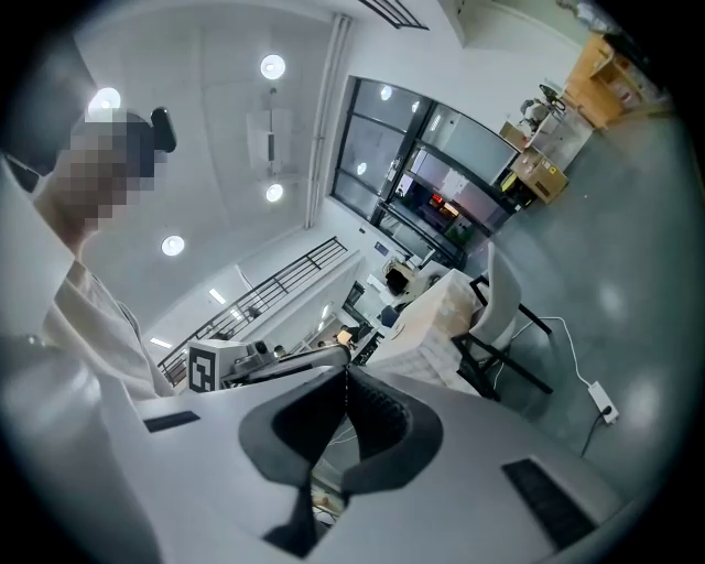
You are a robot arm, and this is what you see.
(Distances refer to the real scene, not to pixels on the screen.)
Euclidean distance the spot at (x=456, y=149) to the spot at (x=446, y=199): 1.10 metres
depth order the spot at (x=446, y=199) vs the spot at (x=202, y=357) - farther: The spot at (x=446, y=199)
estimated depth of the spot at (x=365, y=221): 4.89 metres
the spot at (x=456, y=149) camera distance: 2.38 metres
